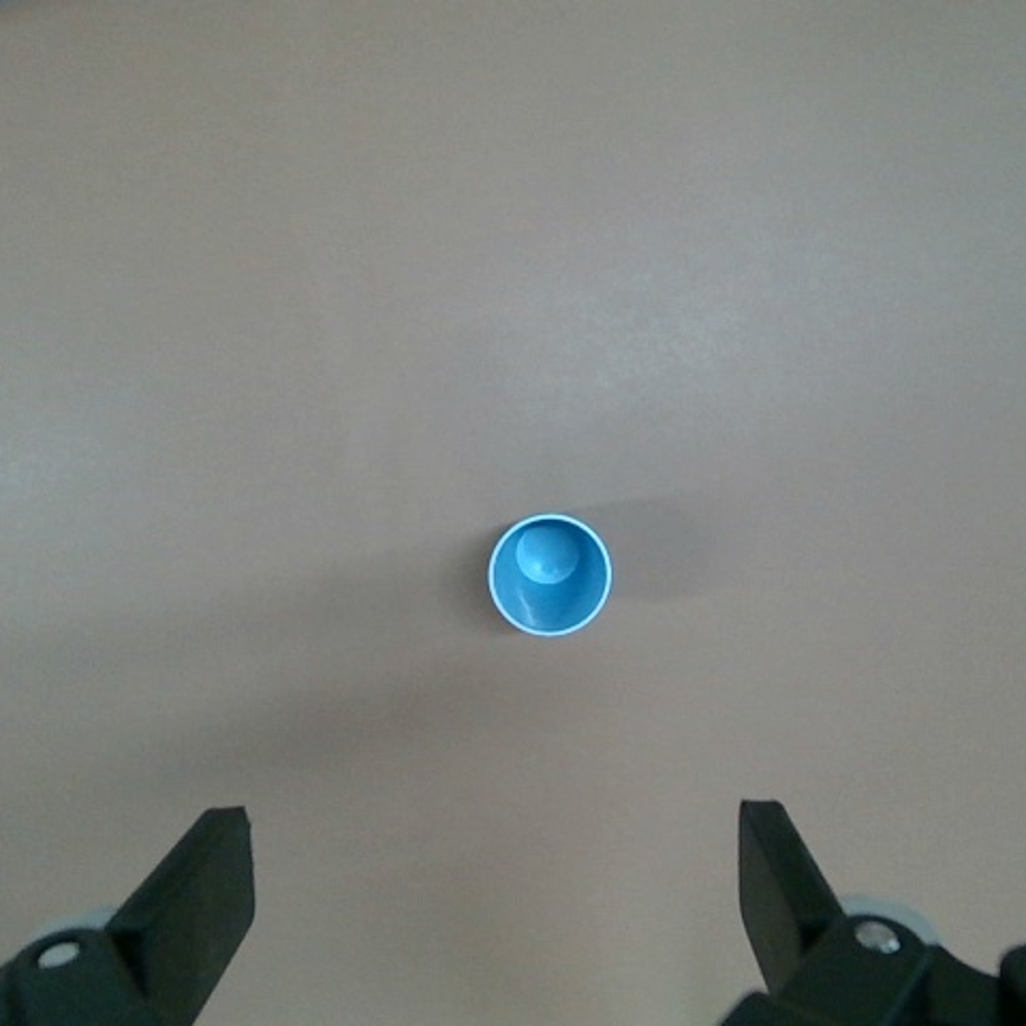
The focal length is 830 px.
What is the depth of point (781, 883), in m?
0.12
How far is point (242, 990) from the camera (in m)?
0.66
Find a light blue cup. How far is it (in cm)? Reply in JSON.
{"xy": [552, 565], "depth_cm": 62.6}
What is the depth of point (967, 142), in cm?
59.1
